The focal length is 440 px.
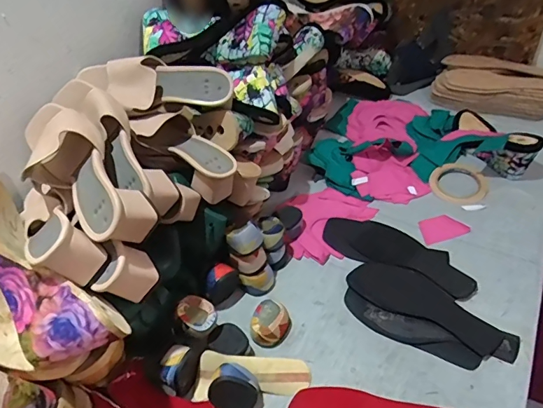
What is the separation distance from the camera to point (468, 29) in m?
1.121

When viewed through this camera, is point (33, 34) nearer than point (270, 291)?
Yes

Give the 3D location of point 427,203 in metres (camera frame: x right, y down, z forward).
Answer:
(0.289, -0.001, 0.815)

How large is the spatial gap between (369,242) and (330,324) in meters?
0.175

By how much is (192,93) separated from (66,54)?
0.189 metres

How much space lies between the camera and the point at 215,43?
2.573 ft

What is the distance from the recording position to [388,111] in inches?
41.13

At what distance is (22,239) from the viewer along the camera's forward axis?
1.719 ft

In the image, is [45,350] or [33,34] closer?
[45,350]

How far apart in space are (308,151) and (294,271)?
288mm

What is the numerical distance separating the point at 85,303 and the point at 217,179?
0.797ft

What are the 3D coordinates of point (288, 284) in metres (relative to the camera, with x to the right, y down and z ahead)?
(0.028, 0.131, 0.713)

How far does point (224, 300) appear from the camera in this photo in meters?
0.722

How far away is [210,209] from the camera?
0.651 m

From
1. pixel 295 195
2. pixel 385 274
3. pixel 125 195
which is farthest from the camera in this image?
pixel 295 195

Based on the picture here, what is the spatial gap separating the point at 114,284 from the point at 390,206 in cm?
52.6

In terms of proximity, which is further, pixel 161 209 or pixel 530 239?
pixel 530 239

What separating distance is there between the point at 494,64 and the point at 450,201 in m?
0.480

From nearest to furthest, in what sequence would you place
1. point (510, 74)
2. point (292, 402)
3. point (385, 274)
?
1. point (292, 402)
2. point (385, 274)
3. point (510, 74)

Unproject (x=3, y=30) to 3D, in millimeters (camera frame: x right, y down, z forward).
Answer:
(-341, -220, 559)

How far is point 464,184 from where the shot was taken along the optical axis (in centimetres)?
84.3

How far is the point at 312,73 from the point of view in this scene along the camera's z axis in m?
0.926

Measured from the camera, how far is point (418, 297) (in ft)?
2.149
